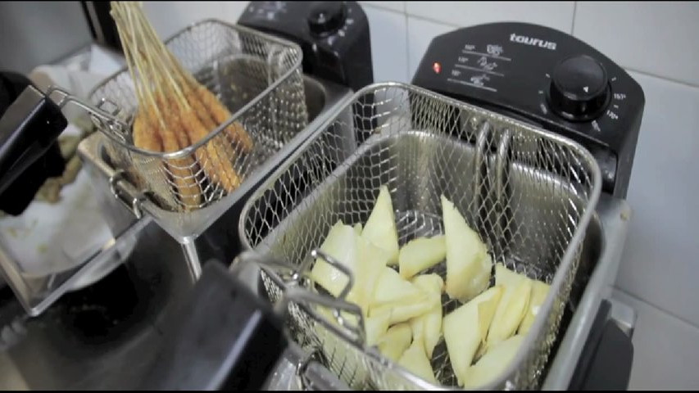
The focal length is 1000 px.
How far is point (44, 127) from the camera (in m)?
0.71
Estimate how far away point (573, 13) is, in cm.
79.5
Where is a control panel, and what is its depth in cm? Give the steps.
Location: (543, 87)
Edges: (433, 39), (638, 129)
Size in the image = √((638 - 433)² + (129 - 39)²) = 224 px
Real size ≈ 16.8 cm
Depth = focal length · real size / size in the image = 1000 · 16.8 / 224 = 75.0 cm
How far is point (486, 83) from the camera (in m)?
0.77
